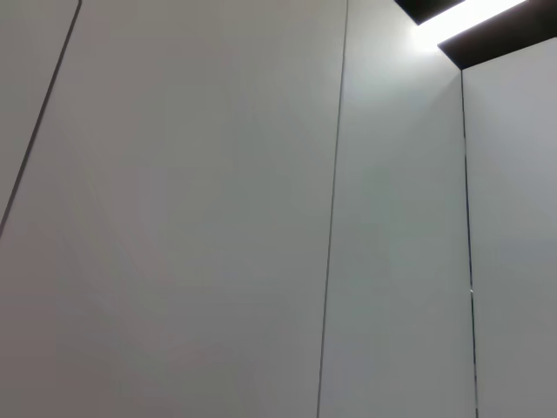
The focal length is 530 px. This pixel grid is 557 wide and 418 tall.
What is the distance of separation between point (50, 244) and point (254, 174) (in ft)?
0.821

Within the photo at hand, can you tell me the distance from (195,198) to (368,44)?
468 millimetres

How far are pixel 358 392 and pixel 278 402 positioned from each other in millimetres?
146

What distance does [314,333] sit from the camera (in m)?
0.638

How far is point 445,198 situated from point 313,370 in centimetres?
47.4

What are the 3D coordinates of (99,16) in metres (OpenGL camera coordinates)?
(-0.165, 0.187, -0.512)

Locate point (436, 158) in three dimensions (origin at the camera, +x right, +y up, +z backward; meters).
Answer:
(0.296, 0.095, -0.963)

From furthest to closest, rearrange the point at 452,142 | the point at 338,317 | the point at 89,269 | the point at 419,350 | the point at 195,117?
the point at 452,142
the point at 419,350
the point at 338,317
the point at 195,117
the point at 89,269

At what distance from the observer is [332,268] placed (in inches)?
27.07

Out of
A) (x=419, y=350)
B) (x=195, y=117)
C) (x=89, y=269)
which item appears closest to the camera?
(x=89, y=269)

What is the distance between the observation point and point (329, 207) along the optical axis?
705 millimetres

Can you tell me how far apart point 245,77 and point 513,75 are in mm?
652

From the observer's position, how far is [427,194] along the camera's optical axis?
0.912m

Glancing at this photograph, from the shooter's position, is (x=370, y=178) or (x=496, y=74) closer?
(x=370, y=178)

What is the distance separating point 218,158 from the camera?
1.907 ft

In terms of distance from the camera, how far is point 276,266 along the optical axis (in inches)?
24.12

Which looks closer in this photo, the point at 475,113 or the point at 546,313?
the point at 546,313

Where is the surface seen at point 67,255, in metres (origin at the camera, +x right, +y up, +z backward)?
(-0.170, -0.037, -0.444)

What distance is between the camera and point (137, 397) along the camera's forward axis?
1.517ft

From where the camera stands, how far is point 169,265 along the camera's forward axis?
51.1 cm

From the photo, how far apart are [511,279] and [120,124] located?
0.738m

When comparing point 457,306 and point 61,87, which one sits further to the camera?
point 457,306

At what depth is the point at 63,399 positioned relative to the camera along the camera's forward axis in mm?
420
